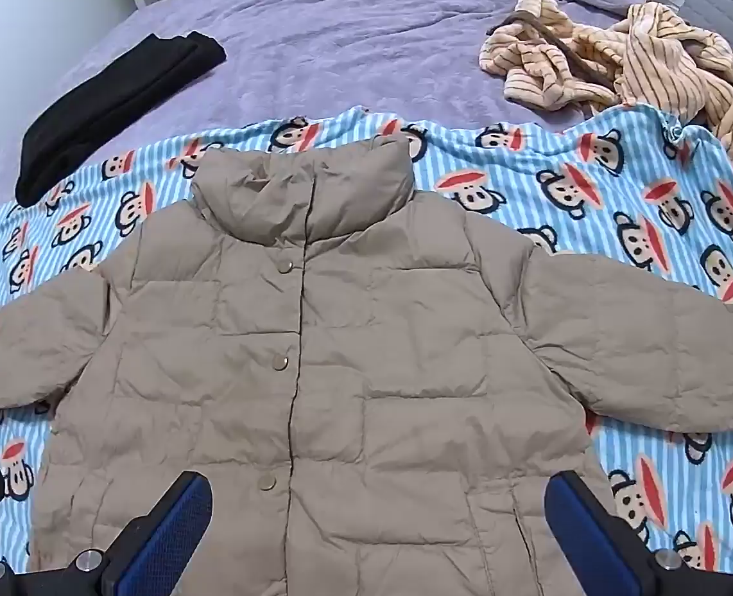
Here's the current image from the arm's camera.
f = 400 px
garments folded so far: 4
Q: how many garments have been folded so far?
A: 4 garments
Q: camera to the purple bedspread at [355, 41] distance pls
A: 64.7 cm.
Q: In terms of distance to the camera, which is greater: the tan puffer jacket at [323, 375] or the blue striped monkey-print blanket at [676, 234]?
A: The blue striped monkey-print blanket.
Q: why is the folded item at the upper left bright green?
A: It isn't green, the folded item at the upper left is black.
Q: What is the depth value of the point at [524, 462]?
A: 26.8 cm.
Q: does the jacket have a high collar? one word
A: Yes
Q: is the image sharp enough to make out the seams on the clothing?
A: Yes, the main seams are visible, though the image is a bit soft.
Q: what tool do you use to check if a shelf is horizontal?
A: A spirit level
